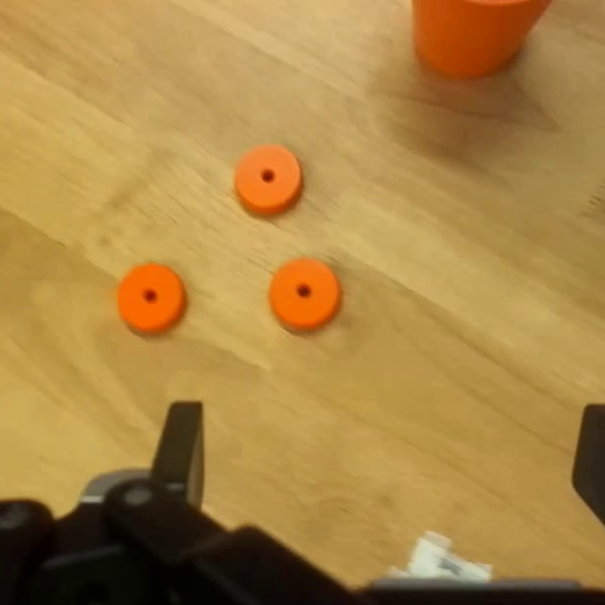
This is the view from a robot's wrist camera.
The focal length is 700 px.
> Say how far the orange disc seen at (270, 170) is from the orange cup seen at (469, 31).
A) 19.0 cm B) 50.9 cm C) 31.1 cm D) 11.6 cm
D)
> Give me the width of the orange disc seen at (270, 170), please.
A) 1.8 cm B) 3.6 cm C) 7.4 cm
B)
> Give the depth of the orange disc seen at (270, 170) relative to the camera.
A) 37.4 cm B) 18.0 cm
A)
